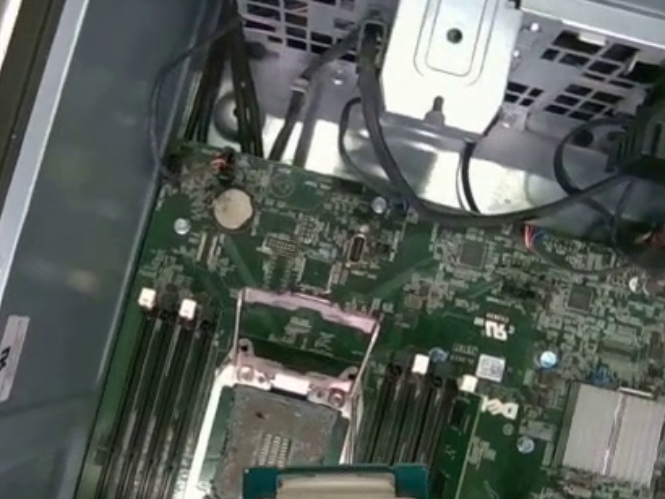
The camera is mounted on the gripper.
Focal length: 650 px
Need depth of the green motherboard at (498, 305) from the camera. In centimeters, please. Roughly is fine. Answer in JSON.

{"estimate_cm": 33}

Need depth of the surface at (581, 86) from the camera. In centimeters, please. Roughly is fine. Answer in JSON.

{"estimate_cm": 31}

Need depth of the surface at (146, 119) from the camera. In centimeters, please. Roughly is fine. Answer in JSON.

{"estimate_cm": 29}

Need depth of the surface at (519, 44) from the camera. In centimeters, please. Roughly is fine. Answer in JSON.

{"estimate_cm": 29}

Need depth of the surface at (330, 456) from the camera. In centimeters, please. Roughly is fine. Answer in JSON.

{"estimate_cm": 31}

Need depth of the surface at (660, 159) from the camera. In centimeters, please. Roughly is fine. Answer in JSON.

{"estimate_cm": 26}

